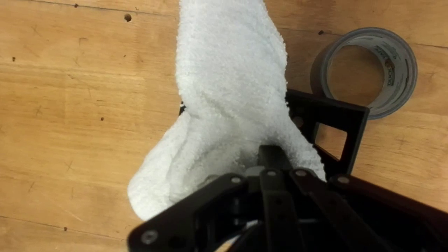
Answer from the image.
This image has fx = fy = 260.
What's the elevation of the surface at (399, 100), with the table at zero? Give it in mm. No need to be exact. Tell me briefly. Its height is 47 mm.
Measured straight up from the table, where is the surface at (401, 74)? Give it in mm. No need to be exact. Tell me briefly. Its height is 32 mm.
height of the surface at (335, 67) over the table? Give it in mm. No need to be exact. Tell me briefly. It's 0 mm up.
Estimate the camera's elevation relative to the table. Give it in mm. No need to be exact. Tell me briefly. The camera is at 321 mm.
